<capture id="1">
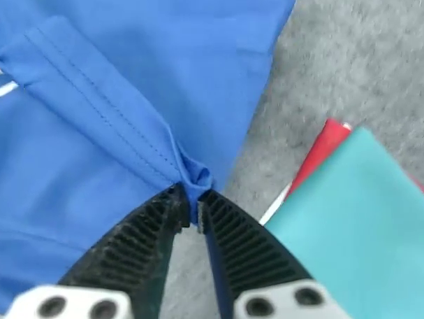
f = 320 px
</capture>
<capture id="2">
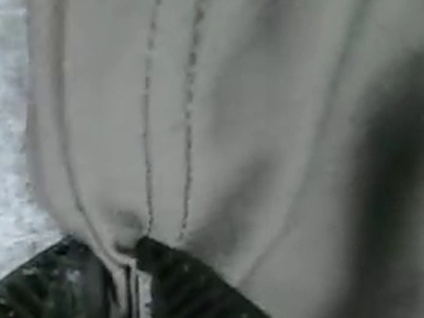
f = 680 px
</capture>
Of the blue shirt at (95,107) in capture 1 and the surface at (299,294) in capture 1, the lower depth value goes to the surface at (299,294) in capture 1.
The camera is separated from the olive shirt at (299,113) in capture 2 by 10.9 centimetres.
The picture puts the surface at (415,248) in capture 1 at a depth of 20.2 centimetres.
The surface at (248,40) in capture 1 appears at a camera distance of 18.0 centimetres.
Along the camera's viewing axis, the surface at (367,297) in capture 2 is 12.5 centimetres out.
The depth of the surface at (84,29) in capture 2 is 9.9 centimetres.
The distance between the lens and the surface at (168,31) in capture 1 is 17.9 centimetres.
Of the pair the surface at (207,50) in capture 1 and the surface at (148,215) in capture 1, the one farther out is the surface at (207,50) in capture 1.
